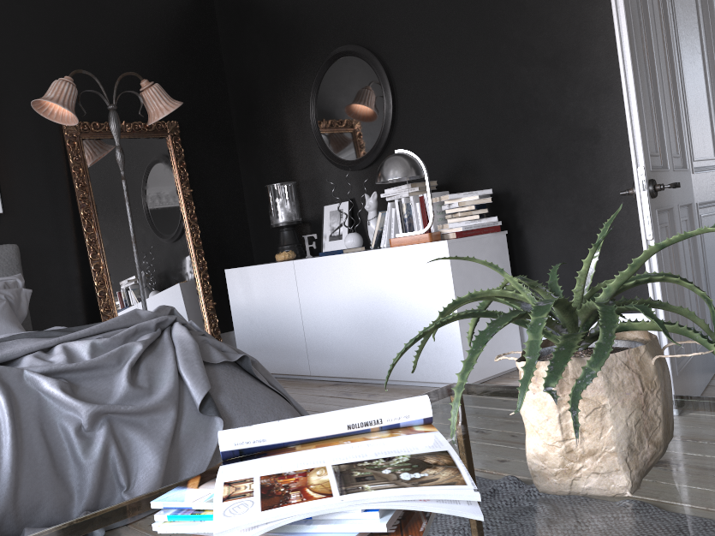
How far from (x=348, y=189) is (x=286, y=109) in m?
0.98

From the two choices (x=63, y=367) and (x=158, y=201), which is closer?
(x=63, y=367)

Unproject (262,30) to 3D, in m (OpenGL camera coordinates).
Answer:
(-0.80, 2.00, -6.41)

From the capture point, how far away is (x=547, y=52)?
14.6 feet

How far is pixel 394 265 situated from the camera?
4682 mm

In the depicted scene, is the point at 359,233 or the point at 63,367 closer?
the point at 63,367

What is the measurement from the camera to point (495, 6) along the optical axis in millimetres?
4669

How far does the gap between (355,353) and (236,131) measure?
279 centimetres

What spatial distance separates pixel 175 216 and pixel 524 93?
3.15 m

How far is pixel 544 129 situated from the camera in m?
4.53

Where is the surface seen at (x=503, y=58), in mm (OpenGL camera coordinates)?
(898, 1284, -4670)

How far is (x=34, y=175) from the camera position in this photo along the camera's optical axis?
18.8ft

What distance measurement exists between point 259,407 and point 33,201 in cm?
321

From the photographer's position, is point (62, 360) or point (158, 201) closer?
point (62, 360)

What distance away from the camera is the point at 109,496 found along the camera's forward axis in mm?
2980

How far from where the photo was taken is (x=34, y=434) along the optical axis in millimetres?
2893

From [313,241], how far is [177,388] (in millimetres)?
3152

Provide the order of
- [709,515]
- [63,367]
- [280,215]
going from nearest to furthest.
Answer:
[709,515] < [63,367] < [280,215]

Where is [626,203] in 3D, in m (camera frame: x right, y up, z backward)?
(1.49, 0.36, -4.20)

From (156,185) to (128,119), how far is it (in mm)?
576

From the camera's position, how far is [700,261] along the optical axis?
12.6ft

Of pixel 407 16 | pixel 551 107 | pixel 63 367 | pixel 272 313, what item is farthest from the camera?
pixel 272 313

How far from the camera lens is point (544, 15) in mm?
4428
